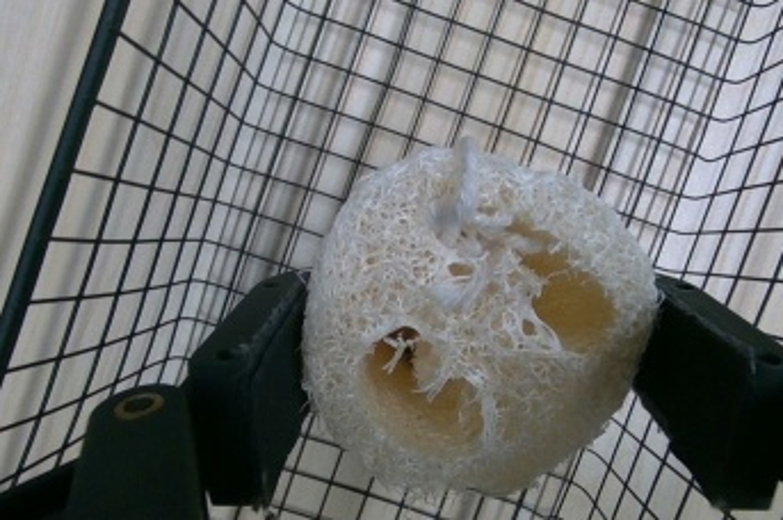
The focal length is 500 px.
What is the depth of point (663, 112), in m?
0.16
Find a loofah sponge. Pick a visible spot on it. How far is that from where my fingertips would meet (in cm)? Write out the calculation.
Where the fingertips would meet: at (469, 304), depth ≈ 11.4 cm
Loofah sponge: at (482, 304), depth ≈ 7.7 cm
Ahead = object depth - fingertip depth = 7.7 - 11.4 = -3.7 cm
Right of the fingertips ≈ -0.1 cm
Down from the fingertips ≈ -0.2 cm
Straight-line distance = sqrt(ahead^2 + right^2 + down^2) = sqrt((-3.7)^2 + (-0.1)^2 + (-0.2)^2) = 3.7 cm
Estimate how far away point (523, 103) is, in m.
0.16
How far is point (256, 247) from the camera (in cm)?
16.1
